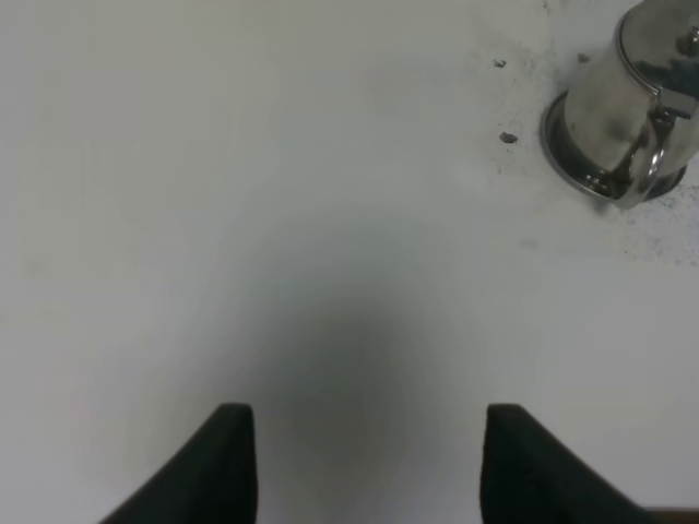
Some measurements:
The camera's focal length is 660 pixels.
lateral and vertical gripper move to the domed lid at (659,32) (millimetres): 160 right and 50 up
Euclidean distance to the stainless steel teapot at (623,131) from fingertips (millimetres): 312
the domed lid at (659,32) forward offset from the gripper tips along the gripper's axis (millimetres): 274
